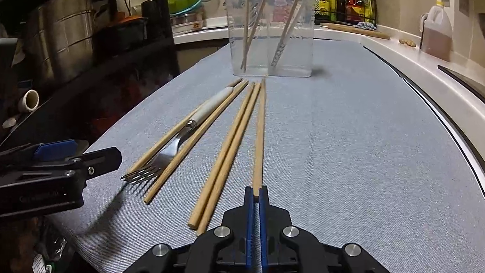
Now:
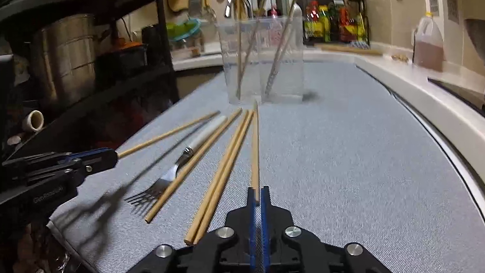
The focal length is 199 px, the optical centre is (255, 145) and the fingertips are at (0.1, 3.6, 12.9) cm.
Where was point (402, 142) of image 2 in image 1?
[414, 126]
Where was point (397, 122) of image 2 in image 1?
[408, 105]
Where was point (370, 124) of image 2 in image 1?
[382, 104]
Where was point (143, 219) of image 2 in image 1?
[141, 199]
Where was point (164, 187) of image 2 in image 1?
[165, 163]
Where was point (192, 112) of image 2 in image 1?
[195, 84]
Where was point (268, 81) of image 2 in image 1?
[275, 55]
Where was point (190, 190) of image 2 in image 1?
[194, 166]
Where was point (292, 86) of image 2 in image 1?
[300, 60]
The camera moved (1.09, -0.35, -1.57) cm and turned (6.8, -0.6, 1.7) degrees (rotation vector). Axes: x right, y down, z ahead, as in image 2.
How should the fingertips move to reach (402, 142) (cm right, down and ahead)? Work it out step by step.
Same point in image 1: (414, 126)
Lens distortion: too large to triangulate
Estimated depth: about 20.5 cm
Right of the camera: about 18.9 cm
Down from the camera: about -0.3 cm
From the fingertips = (right, down, depth) - fingertips = (18.9, -0.3, 20.5) - (0.1, 3.6, 12.9) = (18.8, -3.9, 7.6) cm
Between the fingers? no
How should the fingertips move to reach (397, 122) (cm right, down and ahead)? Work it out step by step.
Same point in image 1: (408, 105)
Lens distortion: too large to triangulate
Estimated depth: about 25.3 cm
Right of the camera: about 22.3 cm
Down from the camera: about -3.7 cm
From the fingertips = (right, down, depth) - fingertips = (22.3, -3.7, 25.3) - (0.1, 3.6, 12.9) = (22.2, -7.3, 12.4) cm
Between the fingers? no
